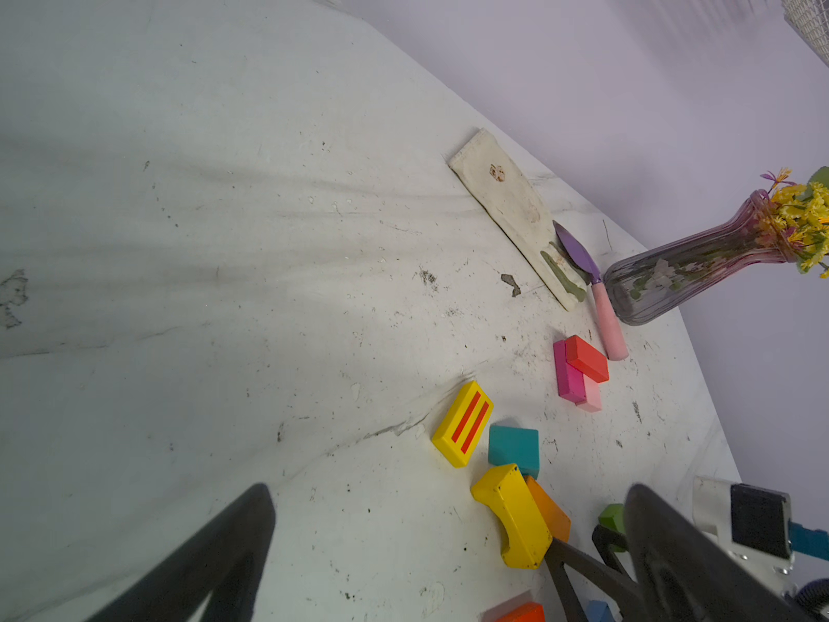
Q: am I lined up on the striped block at x=459, y=433 to within 4 centimeters
(yes/no)
A: no
Q: tcp to the pink block at x=570, y=377 along the approach axis, how far
A: 25 centimeters
Q: How should I move — left/right, up/down — so the gripper aims at the green block at x=611, y=517?
A: right by 16 centimeters; down by 23 centimeters
Q: How far are you from the thick pink handle at x=611, y=335? Measure from the fingertips.
A: 44 centimeters
